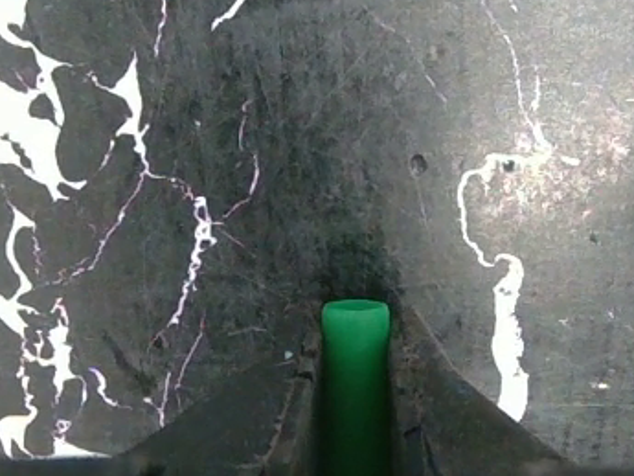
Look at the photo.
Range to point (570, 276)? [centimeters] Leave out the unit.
14.8
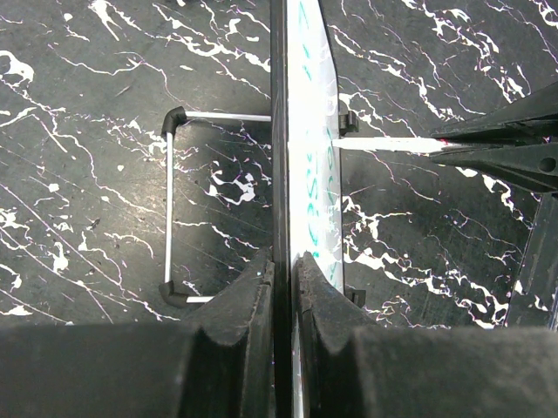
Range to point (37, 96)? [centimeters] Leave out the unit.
28.6
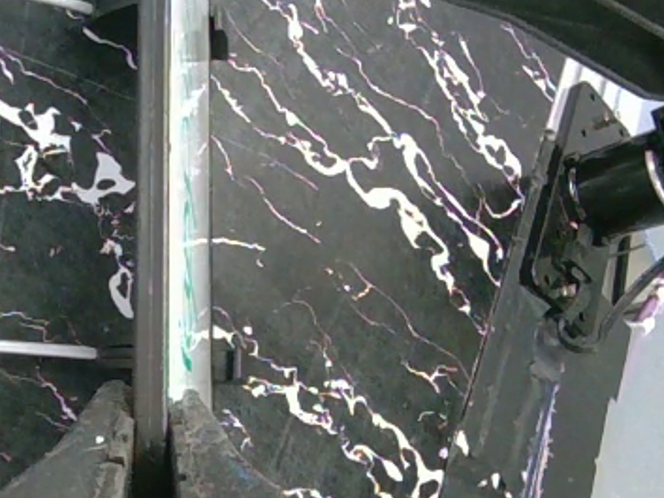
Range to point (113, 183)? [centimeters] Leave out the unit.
34.8
